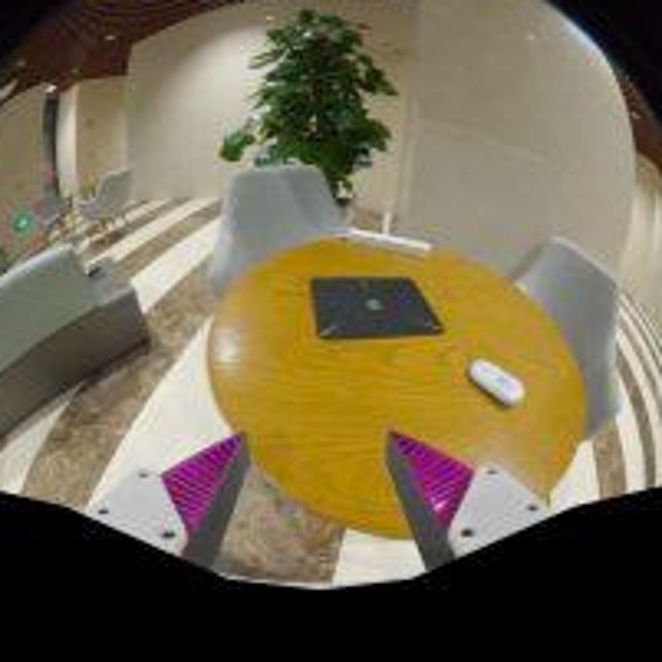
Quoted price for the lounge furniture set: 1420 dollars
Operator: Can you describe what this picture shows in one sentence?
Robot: A gripper with two magenta-ridged fingers faces a round wooden table holding a dark mat and a couple of white objects, with grey chairs and a leafy plant beyond it.
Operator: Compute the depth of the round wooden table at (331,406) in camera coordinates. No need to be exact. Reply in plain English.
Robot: The depth is 15 inches.
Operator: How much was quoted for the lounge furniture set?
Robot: 1420 dollars
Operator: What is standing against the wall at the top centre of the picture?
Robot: A leafy green plant
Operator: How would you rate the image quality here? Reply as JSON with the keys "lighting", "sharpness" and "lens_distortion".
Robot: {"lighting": "bright indoor light", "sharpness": "somewhat soft", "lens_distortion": "strong fisheye curve"}
